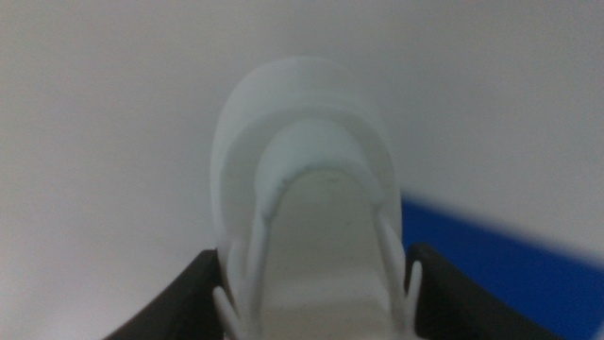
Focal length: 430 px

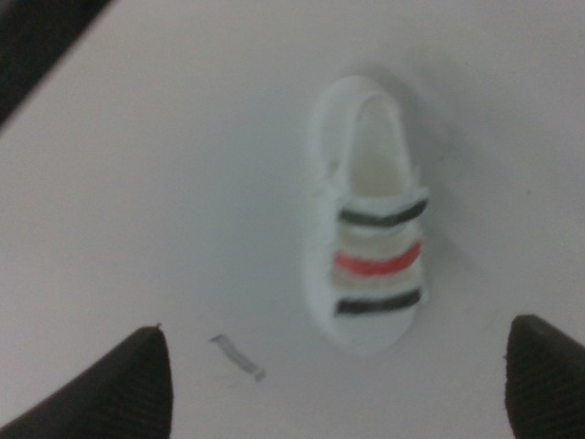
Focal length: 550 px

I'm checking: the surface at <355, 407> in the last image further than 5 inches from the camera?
Yes

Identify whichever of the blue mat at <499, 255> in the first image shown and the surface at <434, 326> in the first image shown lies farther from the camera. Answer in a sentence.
Looking at the blue mat at <499, 255> in the first image shown and the surface at <434, 326> in the first image shown, the one further back is the blue mat at <499, 255> in the first image shown.

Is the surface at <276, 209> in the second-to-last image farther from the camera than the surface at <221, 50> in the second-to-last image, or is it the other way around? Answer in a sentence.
From the camera's viewpoint, the farther of the surface at <276, 209> in the second-to-last image and the surface at <221, 50> in the second-to-last image is the surface at <221, 50> in the second-to-last image.

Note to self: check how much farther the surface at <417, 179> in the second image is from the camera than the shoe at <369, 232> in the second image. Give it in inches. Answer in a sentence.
Along the depth axis, the surface at <417, 179> in the second image lies beyond the shoe at <369, 232> in the second image by 1.9 inches.

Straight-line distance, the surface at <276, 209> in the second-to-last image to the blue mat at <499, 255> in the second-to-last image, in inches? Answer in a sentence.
The distance of the surface at <276, 209> in the second-to-last image from the blue mat at <499, 255> in the second-to-last image is about 5.0 inches.

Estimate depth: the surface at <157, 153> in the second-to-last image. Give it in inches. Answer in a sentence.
The estimated depth of the surface at <157, 153> in the second-to-last image from the camera is 7.2 inches.

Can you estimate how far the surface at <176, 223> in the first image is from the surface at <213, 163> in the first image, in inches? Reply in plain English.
Straight-line distance, the surface at <213, 163> in the first image to the surface at <176, 223> in the first image: 1.3 inches.

